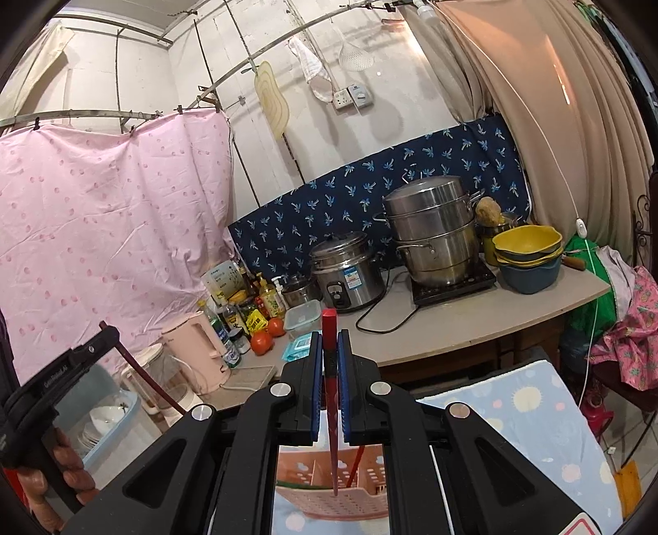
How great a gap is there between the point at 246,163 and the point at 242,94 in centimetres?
42.2

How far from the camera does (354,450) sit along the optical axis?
0.908ft

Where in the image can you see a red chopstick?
[330,395]

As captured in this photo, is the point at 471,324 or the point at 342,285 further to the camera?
the point at 342,285

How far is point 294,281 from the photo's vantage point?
1.200 m

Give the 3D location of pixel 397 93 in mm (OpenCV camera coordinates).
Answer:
(314, -861, 944)

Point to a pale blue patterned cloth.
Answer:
(530, 416)

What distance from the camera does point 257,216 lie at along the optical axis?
47.90 inches

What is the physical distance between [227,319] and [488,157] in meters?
1.293

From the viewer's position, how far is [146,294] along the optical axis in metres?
0.750

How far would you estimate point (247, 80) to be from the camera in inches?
41.08

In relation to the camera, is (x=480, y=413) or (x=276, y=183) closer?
(x=480, y=413)

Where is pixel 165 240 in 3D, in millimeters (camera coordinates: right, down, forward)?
(-705, -157, 921)

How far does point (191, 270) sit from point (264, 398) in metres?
1.161

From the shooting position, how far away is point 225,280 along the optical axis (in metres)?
1.196

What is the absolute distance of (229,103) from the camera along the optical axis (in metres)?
1.112

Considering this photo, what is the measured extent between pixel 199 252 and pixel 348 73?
113.0 centimetres

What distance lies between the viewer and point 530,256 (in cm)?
51.6

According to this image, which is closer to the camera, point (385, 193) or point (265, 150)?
point (385, 193)
